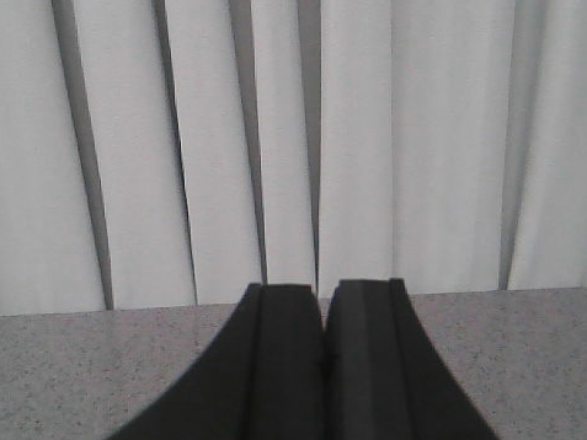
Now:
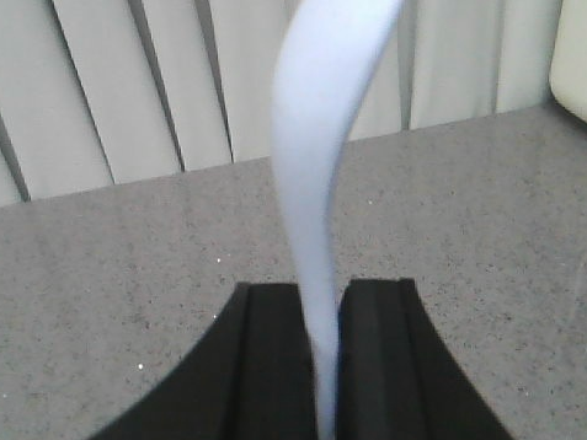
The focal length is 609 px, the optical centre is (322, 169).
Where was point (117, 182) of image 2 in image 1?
[199, 303]
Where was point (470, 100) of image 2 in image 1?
[576, 268]
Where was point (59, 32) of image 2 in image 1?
[177, 150]
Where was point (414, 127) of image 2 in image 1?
[513, 288]
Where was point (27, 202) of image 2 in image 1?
[110, 311]
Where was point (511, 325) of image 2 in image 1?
out of view
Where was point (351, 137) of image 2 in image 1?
[442, 288]
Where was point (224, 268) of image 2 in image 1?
hidden
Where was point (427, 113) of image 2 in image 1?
[528, 278]
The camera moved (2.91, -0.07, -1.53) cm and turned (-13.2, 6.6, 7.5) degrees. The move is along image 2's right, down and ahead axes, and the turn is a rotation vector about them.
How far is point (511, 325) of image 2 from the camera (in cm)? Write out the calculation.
Same point in image 1: out of view, so can't triangulate
Estimated depth ≈ 50.2 cm
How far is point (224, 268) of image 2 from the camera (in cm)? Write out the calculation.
Same point in image 1: hidden, so can't triangulate
Estimated depth ≈ 58.7 cm
